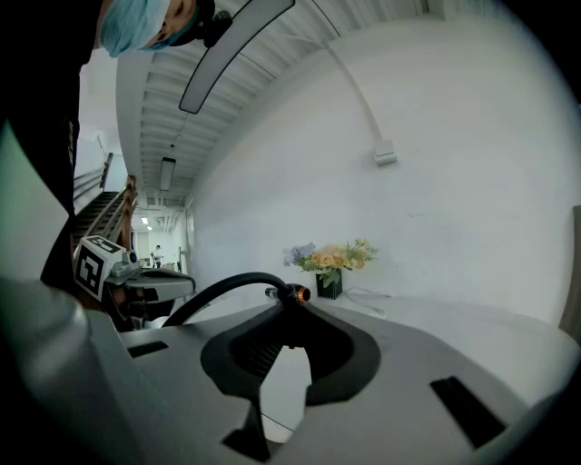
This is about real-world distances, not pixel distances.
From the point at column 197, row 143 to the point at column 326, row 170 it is 8.1 ft.
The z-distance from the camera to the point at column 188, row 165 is 7.6 ft.
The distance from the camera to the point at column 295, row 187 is 2.7 ft.
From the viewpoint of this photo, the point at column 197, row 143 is 6.0 ft away.
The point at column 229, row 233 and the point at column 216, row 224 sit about 1.4 ft from each other.
